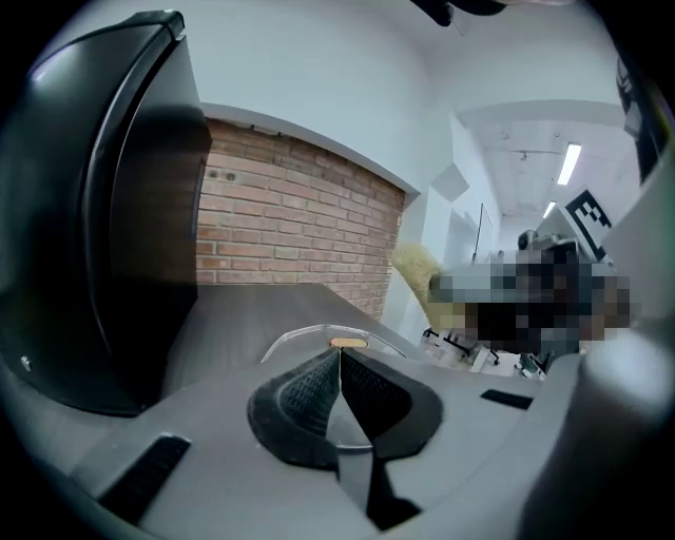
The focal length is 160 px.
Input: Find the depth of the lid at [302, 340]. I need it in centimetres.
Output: ~36.0 centimetres
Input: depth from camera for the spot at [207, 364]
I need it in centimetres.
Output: ~21.6 centimetres
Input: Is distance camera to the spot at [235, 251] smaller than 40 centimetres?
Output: no
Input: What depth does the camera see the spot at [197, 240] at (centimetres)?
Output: ~50.2 centimetres
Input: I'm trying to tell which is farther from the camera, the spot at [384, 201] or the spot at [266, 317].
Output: the spot at [384, 201]
